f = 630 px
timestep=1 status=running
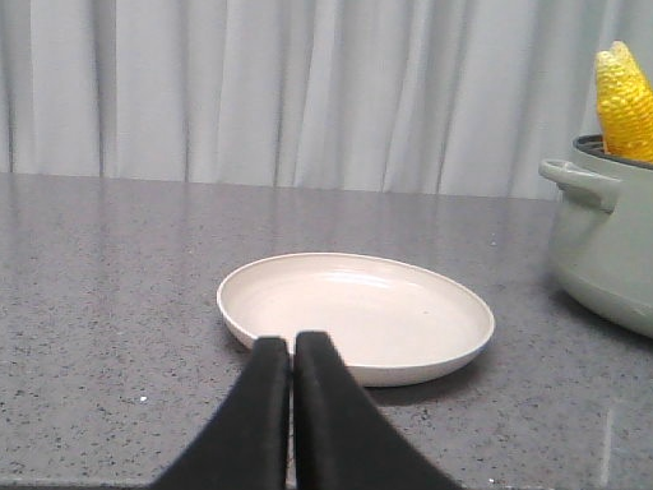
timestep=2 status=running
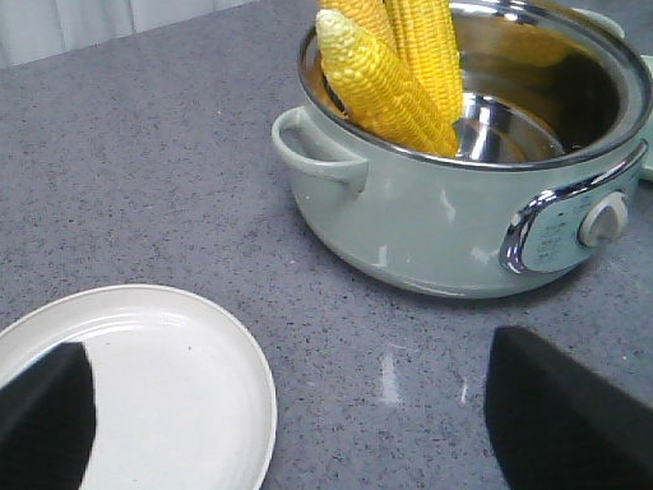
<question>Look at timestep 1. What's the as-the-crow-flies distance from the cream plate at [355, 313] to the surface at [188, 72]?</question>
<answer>52.1 cm</answer>
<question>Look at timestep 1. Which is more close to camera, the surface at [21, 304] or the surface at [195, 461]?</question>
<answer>The surface at [195, 461]</answer>
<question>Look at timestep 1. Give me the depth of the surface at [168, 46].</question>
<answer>83.3 cm</answer>
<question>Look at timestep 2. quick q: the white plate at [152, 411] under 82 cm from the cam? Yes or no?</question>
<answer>Yes</answer>
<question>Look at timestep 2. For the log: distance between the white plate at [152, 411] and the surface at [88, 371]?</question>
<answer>28.6 cm</answer>
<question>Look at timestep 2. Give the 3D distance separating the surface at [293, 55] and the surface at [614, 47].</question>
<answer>35.5 cm</answer>
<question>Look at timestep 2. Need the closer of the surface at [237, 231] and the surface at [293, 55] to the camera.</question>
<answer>The surface at [237, 231]</answer>
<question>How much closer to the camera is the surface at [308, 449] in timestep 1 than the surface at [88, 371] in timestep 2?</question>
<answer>3.1 cm</answer>
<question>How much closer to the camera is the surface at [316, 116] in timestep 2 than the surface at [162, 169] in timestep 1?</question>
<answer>48.2 cm</answer>
